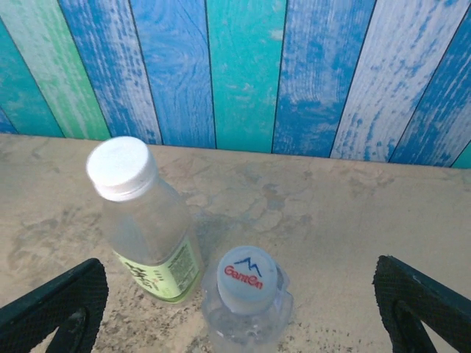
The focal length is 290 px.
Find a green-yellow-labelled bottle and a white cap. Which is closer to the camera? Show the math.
Green-yellow-labelled bottle: pixel (151, 242), depth ≈ 21.0 cm
White cap: pixel (122, 168), depth ≈ 17.5 cm
Depths: 17.5 < 21.0
Answer: white cap
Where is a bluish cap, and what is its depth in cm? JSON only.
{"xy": [248, 280], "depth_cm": 14.5}
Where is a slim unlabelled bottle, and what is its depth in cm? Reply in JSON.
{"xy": [247, 327], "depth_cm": 15.7}
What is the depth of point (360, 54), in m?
0.354
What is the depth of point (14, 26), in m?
0.390
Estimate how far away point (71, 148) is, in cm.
48.7
